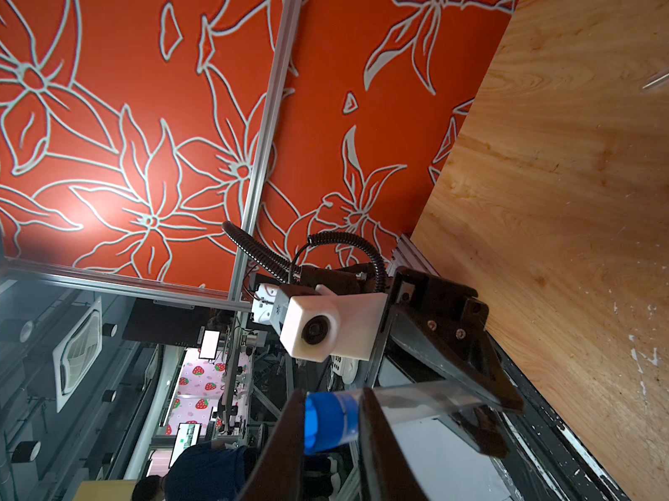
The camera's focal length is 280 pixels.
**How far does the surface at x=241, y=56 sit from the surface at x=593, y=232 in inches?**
25.4 inches

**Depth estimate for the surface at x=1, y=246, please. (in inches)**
24.7 inches

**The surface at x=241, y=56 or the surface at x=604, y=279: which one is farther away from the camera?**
The surface at x=241, y=56

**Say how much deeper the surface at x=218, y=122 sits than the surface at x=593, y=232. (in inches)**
9.0 inches

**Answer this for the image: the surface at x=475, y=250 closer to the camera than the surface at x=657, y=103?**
No

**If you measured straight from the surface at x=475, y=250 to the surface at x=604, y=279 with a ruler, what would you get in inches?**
8.2 inches

